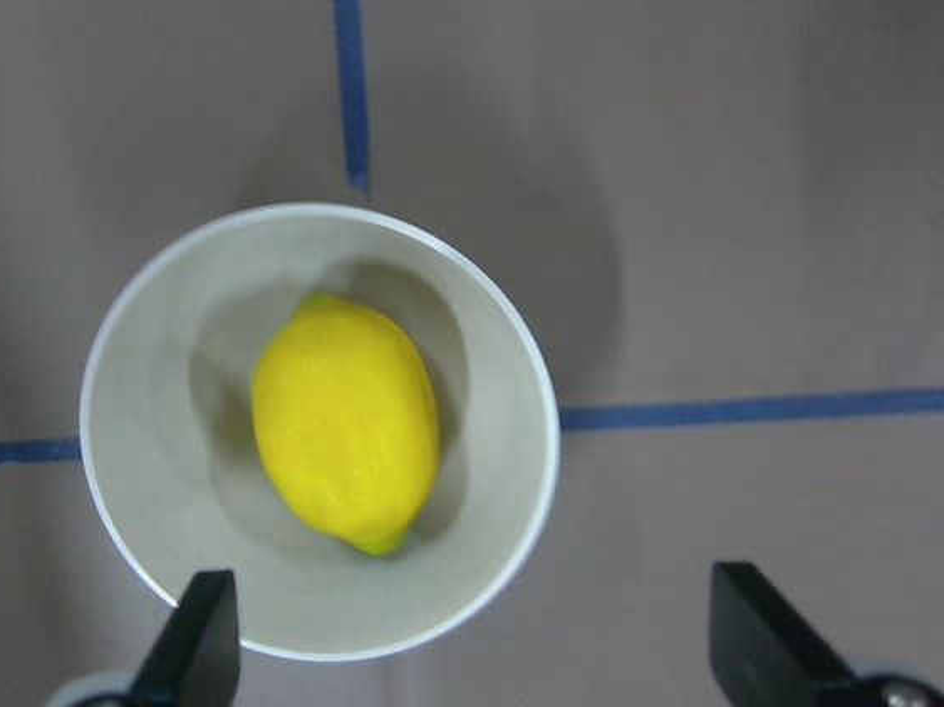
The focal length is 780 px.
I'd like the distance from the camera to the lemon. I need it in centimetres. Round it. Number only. 25
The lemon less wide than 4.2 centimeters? No.
